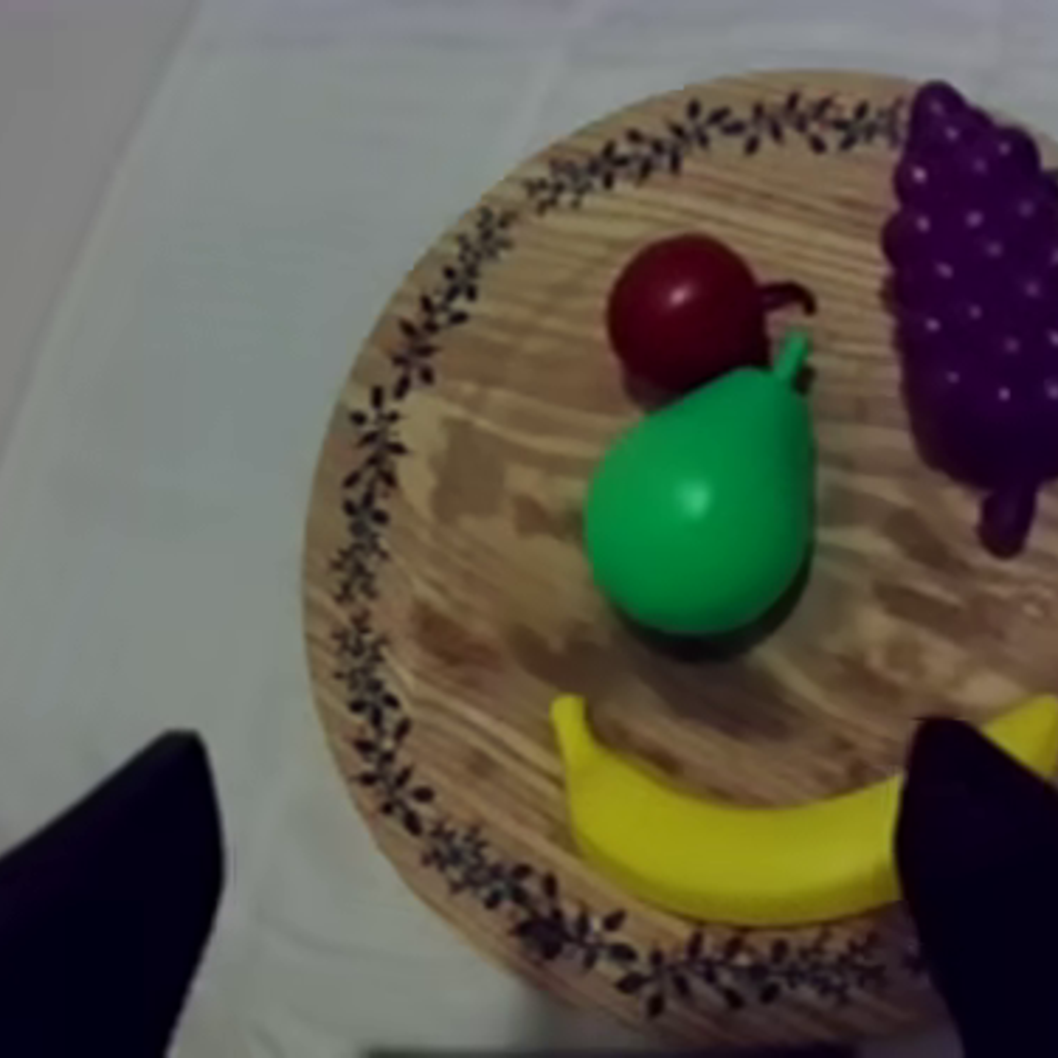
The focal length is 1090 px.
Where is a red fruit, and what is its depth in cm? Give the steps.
Pixel: (690, 302)
Endpoints: (621, 278), (766, 358)
Apparent size = √((766 - 621)² + (358 - 278)²) = 166 px
Physical size ≈ 5.3 cm
Distance from the camera = focal length × physical size / apparent size = 1090 × 5.3 / 166 = 34.8 cm
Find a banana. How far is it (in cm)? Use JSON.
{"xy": [735, 865], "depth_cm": 28.5}
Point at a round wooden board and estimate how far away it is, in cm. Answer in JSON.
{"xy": [460, 623], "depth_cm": 38.0}
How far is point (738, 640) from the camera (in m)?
0.341
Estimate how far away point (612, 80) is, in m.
0.422
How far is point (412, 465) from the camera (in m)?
0.398
